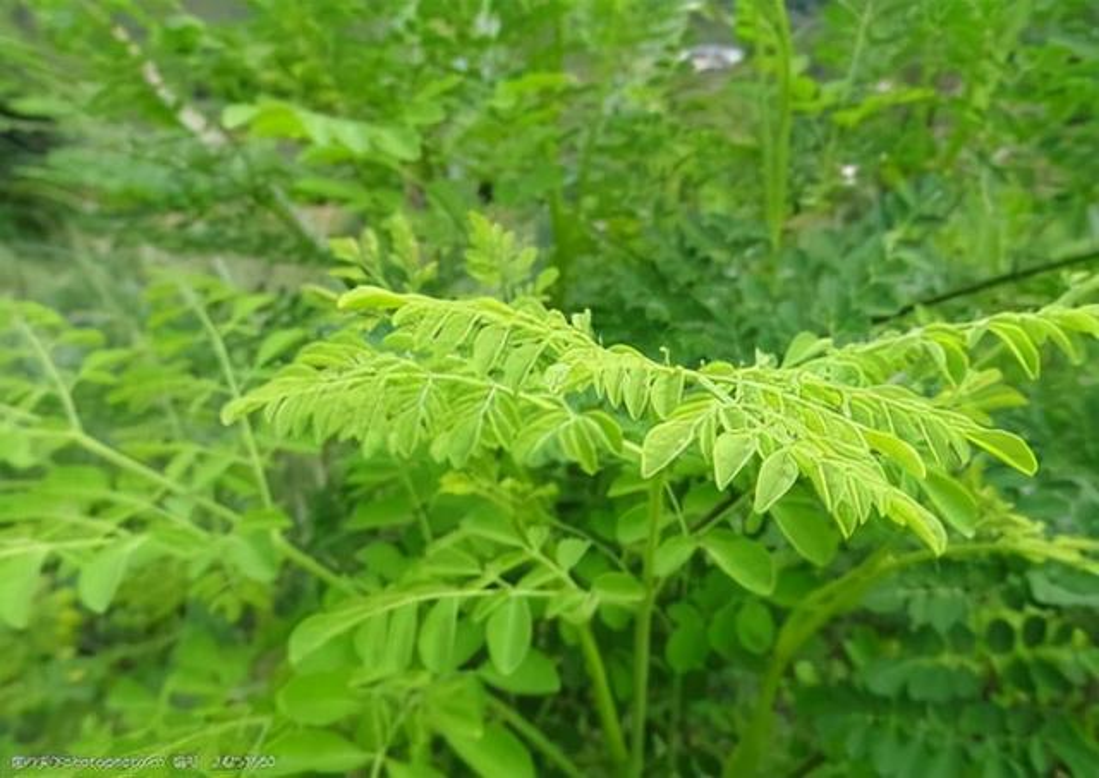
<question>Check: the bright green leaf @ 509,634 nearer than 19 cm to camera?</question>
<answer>Nope</answer>
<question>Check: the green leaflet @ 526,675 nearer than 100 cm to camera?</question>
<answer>Yep</answer>
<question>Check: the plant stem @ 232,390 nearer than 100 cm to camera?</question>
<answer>Yep</answer>
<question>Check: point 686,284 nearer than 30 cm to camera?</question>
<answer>Nope</answer>
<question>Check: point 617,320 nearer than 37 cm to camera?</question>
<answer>Nope</answer>
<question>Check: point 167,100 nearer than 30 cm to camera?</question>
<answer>Nope</answer>
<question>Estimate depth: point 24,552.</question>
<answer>Roughly 45.2 cm</answer>
